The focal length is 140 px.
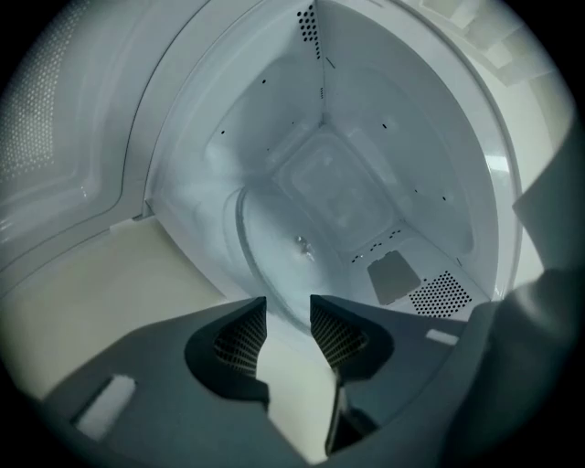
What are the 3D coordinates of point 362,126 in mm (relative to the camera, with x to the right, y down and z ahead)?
(108, -156, 162)

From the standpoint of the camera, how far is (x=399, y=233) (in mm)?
249

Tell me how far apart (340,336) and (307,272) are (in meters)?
0.13

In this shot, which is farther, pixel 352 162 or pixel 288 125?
pixel 352 162

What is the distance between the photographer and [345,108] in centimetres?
14.5

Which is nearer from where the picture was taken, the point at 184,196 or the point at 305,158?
the point at 184,196

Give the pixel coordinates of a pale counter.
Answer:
[82, 282]

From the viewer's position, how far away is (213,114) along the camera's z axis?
69 millimetres

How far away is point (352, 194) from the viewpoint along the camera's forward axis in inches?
11.45

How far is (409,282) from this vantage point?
15.7 cm

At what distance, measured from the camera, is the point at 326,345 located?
77 millimetres

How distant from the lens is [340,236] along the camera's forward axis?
331mm

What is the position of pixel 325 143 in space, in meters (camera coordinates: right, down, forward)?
(0.076, -0.188, 0.258)

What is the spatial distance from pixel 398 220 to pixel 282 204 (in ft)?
0.88

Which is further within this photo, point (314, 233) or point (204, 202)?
point (314, 233)

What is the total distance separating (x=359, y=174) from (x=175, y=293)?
35.3 centimetres

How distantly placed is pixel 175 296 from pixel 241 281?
0.206 ft

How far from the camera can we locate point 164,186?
0.08m

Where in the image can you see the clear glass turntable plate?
(273,257)
